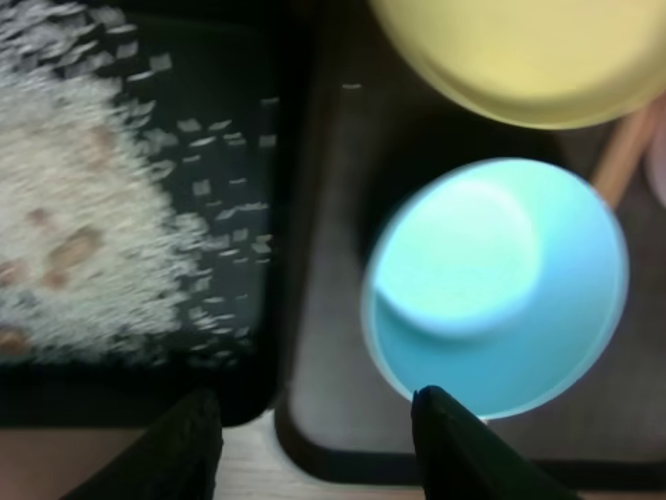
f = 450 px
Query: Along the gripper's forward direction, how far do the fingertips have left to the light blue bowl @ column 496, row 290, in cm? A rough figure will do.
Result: about 14 cm
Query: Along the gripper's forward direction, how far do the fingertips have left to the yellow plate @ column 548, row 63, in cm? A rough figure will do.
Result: about 17 cm
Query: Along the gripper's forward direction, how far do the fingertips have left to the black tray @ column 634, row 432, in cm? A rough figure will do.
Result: about 13 cm
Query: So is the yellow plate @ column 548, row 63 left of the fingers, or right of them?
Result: right
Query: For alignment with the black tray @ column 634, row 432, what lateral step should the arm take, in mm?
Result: 207 mm to the right
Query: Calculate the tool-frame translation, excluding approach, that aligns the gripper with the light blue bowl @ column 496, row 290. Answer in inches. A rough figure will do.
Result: 4 in to the right / 2 in down
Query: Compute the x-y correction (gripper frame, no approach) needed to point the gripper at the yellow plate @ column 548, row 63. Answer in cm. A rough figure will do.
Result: 12 cm to the right / 6 cm up
